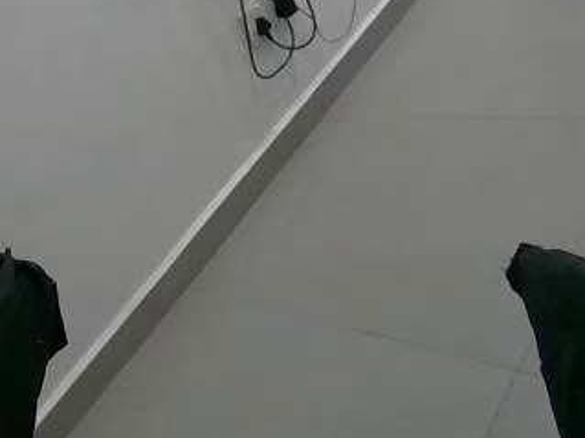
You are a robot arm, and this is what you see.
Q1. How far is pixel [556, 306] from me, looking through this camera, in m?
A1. Approx. 0.098 m

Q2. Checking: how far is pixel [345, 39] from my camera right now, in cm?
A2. Approx. 170.6 cm

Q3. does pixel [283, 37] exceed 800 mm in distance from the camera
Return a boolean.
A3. True

